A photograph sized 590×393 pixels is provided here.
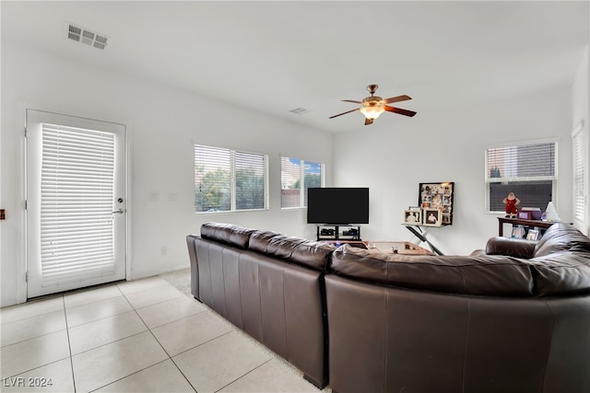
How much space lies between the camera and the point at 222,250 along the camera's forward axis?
2.21 m

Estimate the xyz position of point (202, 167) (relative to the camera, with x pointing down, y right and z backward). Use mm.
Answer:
(-463, -1500, -4121)

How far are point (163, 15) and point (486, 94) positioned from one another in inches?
172

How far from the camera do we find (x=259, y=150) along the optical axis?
4.88 m

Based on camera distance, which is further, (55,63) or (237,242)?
(55,63)

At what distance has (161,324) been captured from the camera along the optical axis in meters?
2.26

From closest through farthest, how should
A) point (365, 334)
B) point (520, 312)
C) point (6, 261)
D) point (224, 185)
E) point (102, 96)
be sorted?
point (520, 312)
point (365, 334)
point (6, 261)
point (102, 96)
point (224, 185)

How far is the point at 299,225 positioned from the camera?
5.69 meters

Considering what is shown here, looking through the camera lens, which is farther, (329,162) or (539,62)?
(329,162)

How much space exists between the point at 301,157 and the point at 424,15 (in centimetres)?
369

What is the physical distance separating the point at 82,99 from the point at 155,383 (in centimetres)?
320

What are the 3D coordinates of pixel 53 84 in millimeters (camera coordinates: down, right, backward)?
(-1260, -2700, -2852)

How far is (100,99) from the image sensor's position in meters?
3.15

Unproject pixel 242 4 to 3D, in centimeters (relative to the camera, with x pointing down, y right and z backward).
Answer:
(-158, -43, -208)

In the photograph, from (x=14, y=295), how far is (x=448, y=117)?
21.4 ft

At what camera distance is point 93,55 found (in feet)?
9.33

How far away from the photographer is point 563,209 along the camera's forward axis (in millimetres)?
3627

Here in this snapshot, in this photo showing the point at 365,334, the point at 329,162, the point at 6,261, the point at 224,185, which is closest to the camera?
the point at 365,334

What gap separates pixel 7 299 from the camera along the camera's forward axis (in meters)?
2.61

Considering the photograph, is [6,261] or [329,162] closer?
[6,261]

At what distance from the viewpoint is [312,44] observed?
262 centimetres

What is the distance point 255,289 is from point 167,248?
244cm

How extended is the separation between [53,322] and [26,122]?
6.79ft
